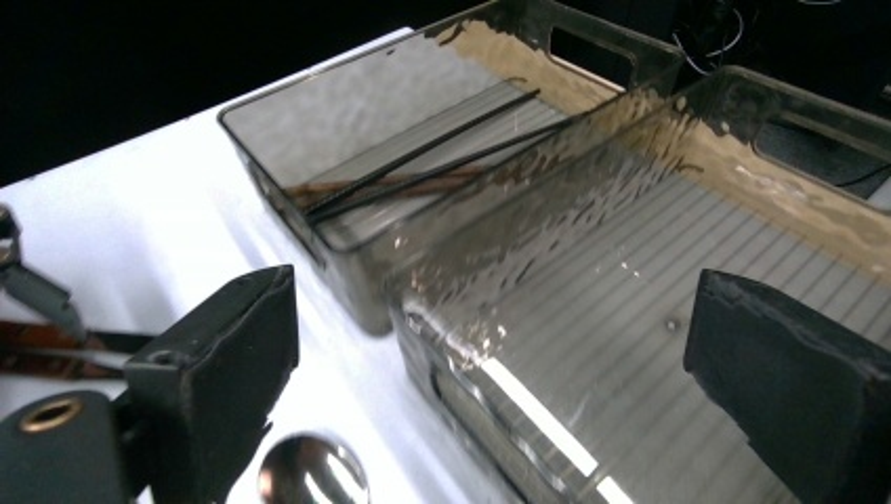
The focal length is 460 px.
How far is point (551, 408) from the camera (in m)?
0.224
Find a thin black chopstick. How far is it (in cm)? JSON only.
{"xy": [391, 166], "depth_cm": 33.9}
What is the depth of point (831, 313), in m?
0.245
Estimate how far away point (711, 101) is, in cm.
28.8
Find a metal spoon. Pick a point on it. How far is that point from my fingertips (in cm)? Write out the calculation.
Where the fingertips would meet: pixel (481, 278), depth ≈ 11.2 cm
Metal spoon: pixel (309, 471), depth ≈ 20.5 cm
Forward = object depth - fingertip depth = 20.5 - 11.2 = 9.3 cm
Right of the fingertips ≈ -7.0 cm
Down from the fingertips ≈ 9.3 cm
Total distance = √(forward² + right² + down²) = √(9.3² + (-7.0)² + 9.3²) = 14.9 cm
